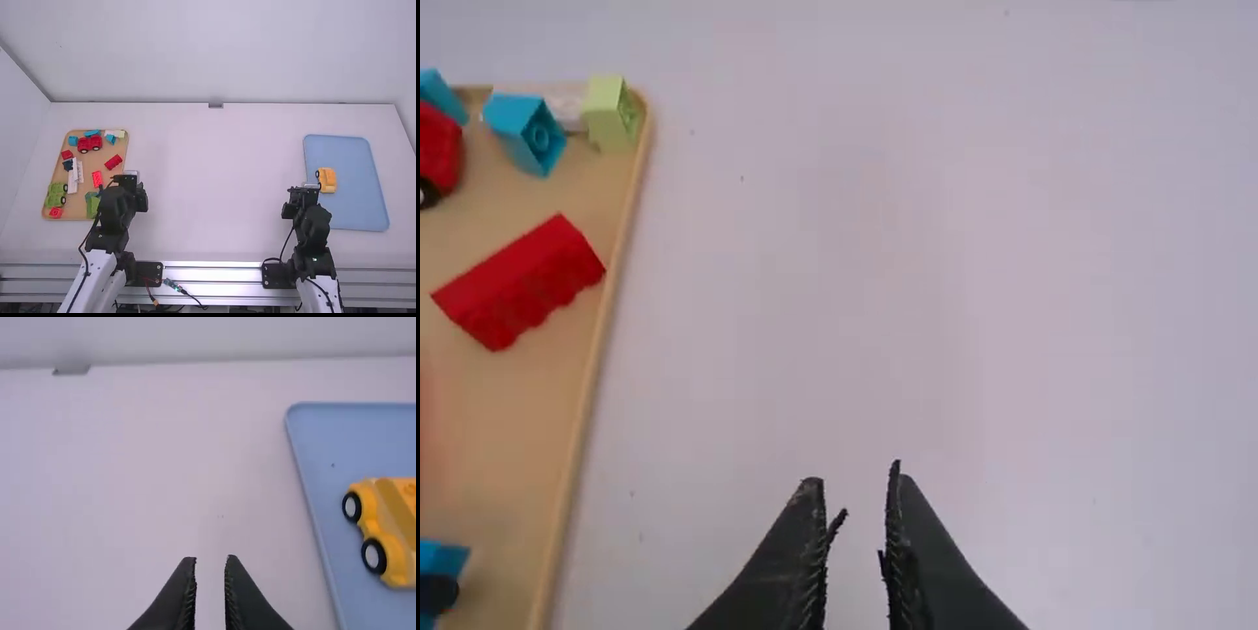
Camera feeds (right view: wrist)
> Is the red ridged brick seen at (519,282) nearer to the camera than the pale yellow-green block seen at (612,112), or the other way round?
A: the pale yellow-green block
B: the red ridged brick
B
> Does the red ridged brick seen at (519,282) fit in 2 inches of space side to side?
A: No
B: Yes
B
